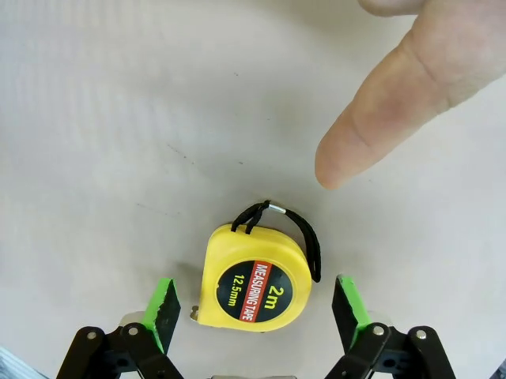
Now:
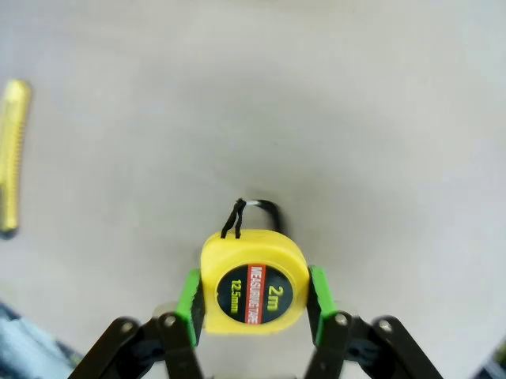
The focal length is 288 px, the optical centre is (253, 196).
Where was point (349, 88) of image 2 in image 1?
[331, 88]
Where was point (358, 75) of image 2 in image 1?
[342, 70]
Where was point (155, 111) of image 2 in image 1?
[99, 133]
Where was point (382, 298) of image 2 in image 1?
hidden
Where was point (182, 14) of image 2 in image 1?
[123, 14]
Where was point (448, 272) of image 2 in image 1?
[455, 293]
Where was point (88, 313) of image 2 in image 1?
[64, 348]
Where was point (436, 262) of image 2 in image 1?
[441, 284]
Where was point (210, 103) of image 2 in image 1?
[160, 118]
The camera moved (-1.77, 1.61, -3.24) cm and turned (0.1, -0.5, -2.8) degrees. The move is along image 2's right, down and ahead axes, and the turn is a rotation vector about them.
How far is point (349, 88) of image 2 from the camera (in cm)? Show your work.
Same point in image 1: (331, 88)
Lens distortion: too large to triangulate
Estimated depth ≈ 16.6 cm
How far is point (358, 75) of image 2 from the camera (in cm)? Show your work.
Same point in image 1: (342, 70)
Lens distortion: too large to triangulate
Estimated depth ≈ 16.3 cm
